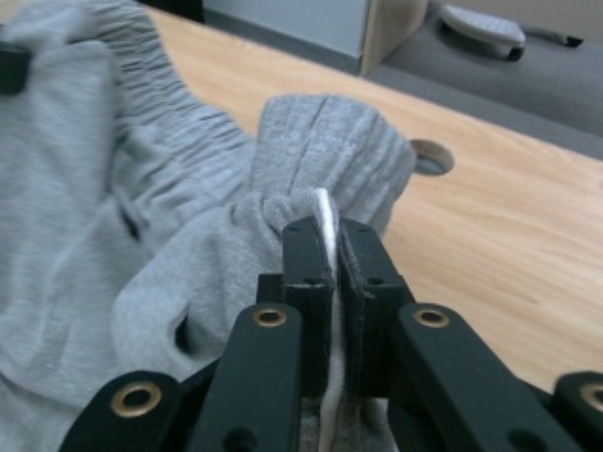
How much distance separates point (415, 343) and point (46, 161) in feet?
0.65

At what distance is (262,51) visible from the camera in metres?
0.47

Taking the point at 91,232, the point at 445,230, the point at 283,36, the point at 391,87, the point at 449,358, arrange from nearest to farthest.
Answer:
the point at 449,358
the point at 91,232
the point at 445,230
the point at 391,87
the point at 283,36

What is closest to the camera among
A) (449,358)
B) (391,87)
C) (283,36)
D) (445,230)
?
(449,358)

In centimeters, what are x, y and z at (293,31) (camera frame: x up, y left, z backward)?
(79.4, 3.5, -166.1)

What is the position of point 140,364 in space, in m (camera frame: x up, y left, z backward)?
(-0.045, 0.053, -0.132)

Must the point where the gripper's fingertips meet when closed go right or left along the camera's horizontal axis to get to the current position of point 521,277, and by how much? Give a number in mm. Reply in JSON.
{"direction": "right", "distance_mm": 142}

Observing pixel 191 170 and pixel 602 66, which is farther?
pixel 602 66

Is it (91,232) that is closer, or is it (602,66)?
(91,232)

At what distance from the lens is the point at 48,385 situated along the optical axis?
184mm

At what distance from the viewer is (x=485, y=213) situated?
0.32m

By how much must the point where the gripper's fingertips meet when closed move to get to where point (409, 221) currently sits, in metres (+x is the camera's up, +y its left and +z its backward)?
(0.010, -0.075, -0.195)

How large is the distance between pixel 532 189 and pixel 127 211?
0.31 m

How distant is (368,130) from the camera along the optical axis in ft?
0.53

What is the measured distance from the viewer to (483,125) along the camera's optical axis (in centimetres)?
39.4

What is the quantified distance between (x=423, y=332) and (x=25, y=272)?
0.643 ft

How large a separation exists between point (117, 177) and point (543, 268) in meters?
0.28

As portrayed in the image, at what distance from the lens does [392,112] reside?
1.323 ft

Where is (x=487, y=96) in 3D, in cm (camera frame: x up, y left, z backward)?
(48.2, -69.2, -154.2)

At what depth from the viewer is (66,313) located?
0.608ft

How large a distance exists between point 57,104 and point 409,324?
0.20 m

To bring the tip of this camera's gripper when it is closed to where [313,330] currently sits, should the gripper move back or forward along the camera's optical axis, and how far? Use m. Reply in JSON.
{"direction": "back", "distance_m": 0.033}

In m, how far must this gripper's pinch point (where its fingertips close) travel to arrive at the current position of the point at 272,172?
0.06

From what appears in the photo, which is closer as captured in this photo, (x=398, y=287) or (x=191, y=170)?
(x=398, y=287)

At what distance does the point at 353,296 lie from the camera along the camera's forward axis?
83mm

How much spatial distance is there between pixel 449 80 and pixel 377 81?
28.6 cm

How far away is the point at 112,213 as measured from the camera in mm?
193
